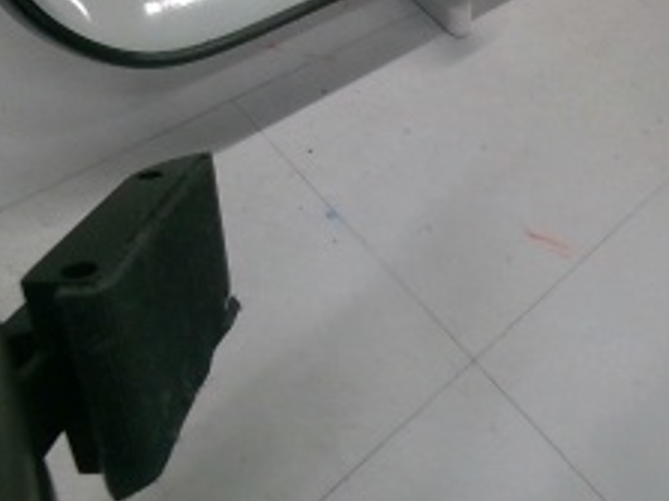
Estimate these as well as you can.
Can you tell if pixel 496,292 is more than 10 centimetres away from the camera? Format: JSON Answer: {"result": true}
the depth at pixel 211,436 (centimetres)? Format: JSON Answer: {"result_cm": 13.3}
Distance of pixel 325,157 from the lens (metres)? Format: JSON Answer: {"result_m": 0.172}
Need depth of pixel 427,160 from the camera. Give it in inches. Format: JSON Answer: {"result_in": 6.9}
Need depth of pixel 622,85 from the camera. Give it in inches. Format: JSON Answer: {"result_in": 8.0}
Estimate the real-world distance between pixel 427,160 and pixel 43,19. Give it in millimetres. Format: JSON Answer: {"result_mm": 94}
